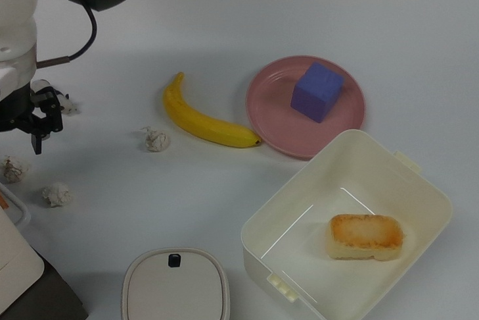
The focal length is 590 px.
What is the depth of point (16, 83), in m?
0.607
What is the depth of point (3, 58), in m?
0.566
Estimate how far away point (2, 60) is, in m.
0.570
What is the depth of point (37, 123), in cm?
74.6
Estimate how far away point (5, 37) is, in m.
0.549
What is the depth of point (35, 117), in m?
0.743
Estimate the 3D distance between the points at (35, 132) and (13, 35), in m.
0.202
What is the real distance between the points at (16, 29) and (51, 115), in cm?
18.4
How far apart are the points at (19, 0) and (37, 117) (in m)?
0.244
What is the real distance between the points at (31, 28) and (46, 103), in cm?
14.7
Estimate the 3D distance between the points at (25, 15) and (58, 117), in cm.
20.5
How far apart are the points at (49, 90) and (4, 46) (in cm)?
15.3
